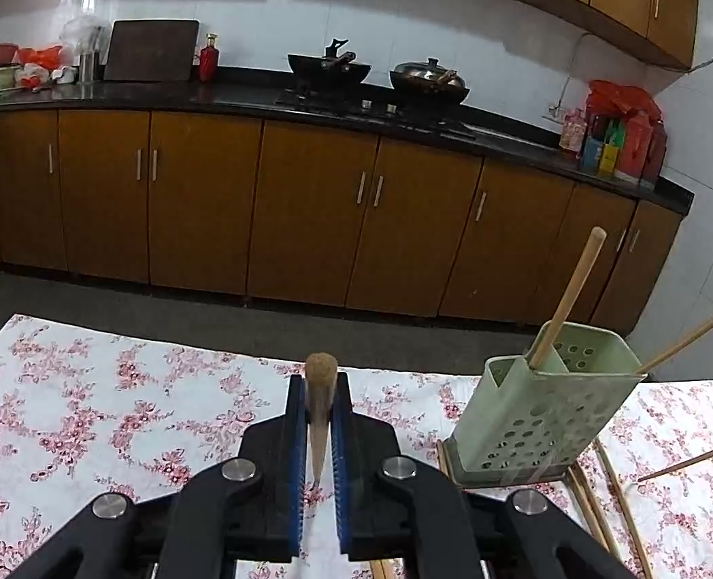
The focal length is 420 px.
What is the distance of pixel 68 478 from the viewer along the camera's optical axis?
0.805 ft

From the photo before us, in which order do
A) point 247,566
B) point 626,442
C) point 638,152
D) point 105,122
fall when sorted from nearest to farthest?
point 247,566
point 626,442
point 105,122
point 638,152

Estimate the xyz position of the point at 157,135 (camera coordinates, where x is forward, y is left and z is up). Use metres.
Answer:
(1.216, 0.653, 0.513)

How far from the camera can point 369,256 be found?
5.062ft

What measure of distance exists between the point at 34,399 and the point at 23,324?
128 mm

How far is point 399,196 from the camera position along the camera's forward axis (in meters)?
1.434

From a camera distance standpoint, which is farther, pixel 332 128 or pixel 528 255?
pixel 528 255

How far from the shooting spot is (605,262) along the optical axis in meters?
1.662

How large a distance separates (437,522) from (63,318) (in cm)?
163.6

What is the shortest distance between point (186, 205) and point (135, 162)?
242 mm

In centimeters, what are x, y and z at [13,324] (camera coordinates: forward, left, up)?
(36.2, 39.1, -4.3)

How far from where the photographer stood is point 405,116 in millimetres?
1462

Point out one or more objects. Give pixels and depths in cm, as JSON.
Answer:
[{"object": "green holder", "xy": [546, 411], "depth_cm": 28.8}]

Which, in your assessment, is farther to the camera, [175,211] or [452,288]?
[452,288]

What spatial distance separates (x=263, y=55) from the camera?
5.305ft

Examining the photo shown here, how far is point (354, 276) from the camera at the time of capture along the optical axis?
5.187ft

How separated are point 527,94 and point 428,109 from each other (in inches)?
26.88

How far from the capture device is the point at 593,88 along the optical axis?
5.787 ft
